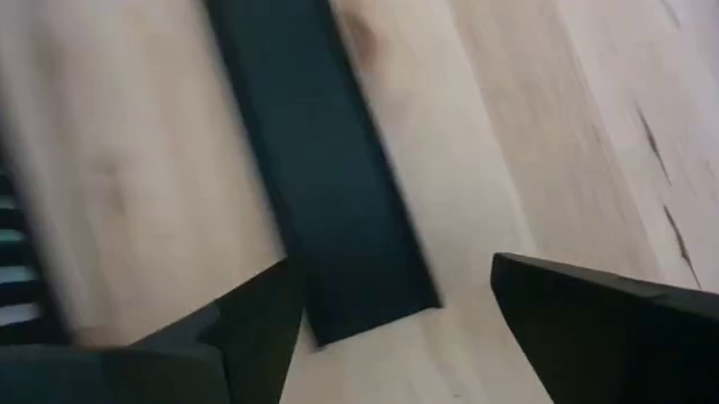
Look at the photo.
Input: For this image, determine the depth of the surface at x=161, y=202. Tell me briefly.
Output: Around 6 inches.
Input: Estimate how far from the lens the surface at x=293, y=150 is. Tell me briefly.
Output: Looks like 6 inches.
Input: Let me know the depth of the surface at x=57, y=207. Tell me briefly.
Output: Somewhere near 6 inches.
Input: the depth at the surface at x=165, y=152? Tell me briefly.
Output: Approximately 6 inches.
